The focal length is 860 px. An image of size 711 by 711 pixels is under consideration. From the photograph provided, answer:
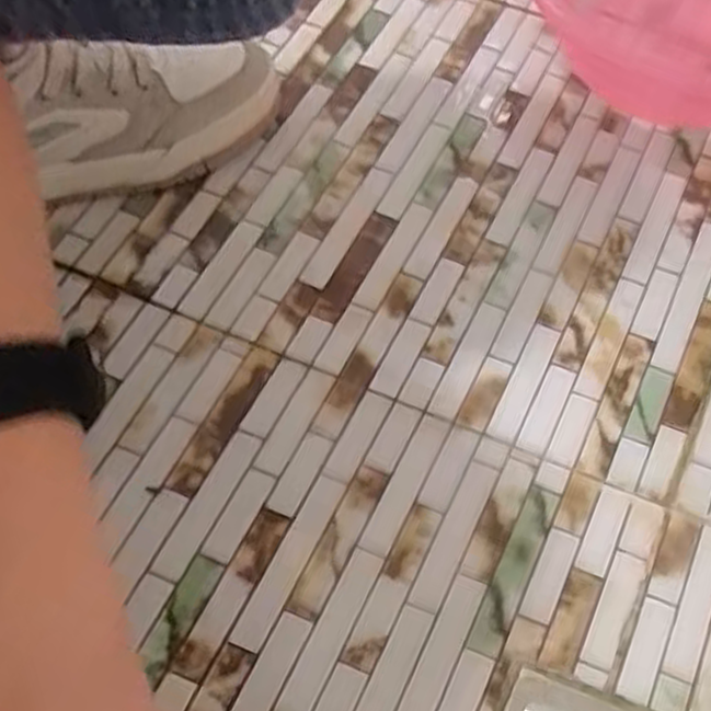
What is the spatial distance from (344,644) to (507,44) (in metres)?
0.387

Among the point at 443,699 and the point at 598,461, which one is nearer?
the point at 443,699

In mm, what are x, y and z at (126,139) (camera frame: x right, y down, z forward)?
(-116, -113, 478)

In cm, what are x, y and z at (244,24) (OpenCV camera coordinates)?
(-4.3, -13.7, 37.2)

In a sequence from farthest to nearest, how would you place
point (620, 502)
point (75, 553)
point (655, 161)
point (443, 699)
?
point (655, 161) > point (620, 502) > point (443, 699) > point (75, 553)

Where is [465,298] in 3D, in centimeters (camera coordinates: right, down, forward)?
(6.0, -3.0, 45.5)

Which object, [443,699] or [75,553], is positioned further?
[443,699]

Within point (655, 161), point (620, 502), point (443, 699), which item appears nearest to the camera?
point (443, 699)

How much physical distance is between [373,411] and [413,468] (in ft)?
0.122

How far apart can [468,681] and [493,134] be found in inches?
12.64

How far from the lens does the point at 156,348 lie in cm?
45.7

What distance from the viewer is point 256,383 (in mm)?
441

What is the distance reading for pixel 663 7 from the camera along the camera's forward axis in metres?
0.527

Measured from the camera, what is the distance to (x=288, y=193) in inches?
19.88

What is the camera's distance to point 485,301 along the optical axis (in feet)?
1.489

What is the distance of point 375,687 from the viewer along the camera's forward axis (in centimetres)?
36.1

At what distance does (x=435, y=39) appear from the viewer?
0.560 m

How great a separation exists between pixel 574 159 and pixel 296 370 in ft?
0.694

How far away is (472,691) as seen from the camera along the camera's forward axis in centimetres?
35.4

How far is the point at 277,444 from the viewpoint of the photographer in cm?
42.2

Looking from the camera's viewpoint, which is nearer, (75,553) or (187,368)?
(75,553)

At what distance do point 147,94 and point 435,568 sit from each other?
0.934 ft

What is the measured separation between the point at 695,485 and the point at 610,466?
41 millimetres
